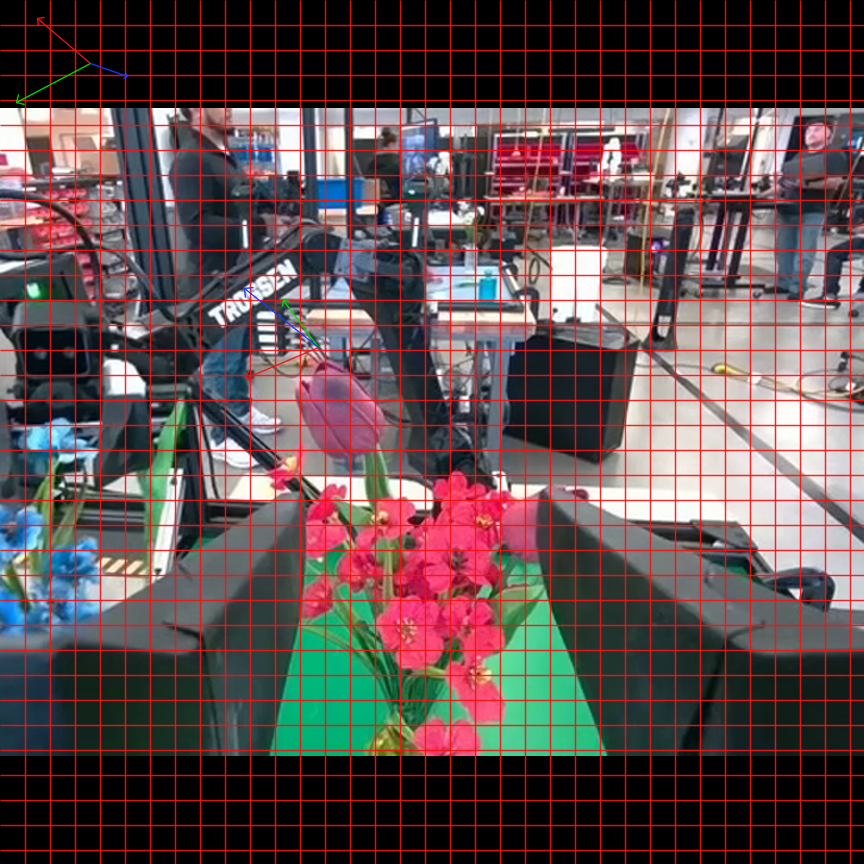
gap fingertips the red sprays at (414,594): 191 millimeters.
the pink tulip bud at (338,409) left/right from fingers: 20 millimeters left.
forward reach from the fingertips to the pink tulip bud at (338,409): 146 millimeters.
